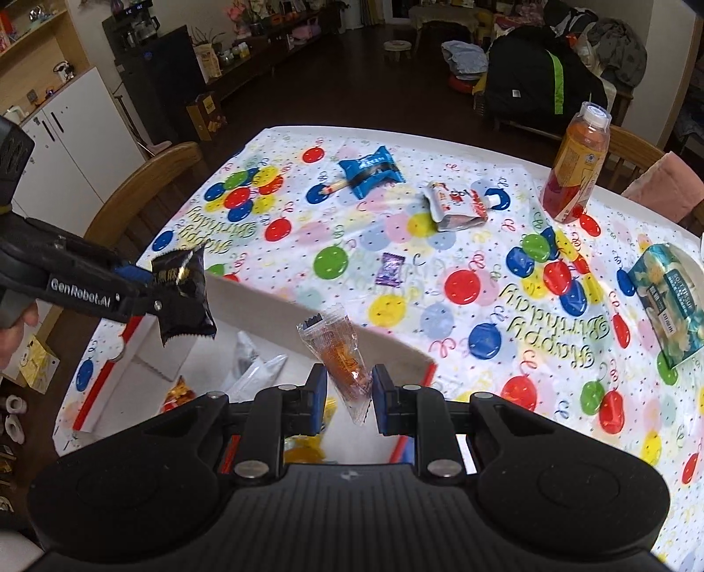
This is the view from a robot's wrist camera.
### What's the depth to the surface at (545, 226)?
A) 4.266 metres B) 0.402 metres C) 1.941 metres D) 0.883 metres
B) 0.402 metres

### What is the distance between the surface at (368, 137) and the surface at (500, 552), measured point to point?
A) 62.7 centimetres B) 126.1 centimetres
A) 62.7 centimetres

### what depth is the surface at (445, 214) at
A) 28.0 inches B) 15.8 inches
B) 15.8 inches

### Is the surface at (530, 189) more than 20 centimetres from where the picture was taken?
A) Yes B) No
A) Yes

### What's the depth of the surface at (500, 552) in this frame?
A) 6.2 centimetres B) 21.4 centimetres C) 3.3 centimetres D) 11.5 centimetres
C) 3.3 centimetres

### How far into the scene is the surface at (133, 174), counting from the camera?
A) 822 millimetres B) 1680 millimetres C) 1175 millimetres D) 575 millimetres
D) 575 millimetres

